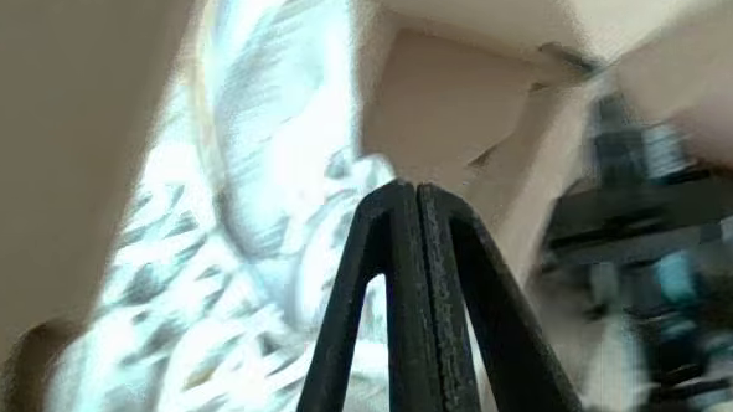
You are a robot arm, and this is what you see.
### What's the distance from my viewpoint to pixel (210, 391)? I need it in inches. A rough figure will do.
11 in

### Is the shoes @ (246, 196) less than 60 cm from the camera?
yes

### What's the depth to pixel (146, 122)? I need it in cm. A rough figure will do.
16 cm

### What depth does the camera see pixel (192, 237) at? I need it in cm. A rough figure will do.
27 cm

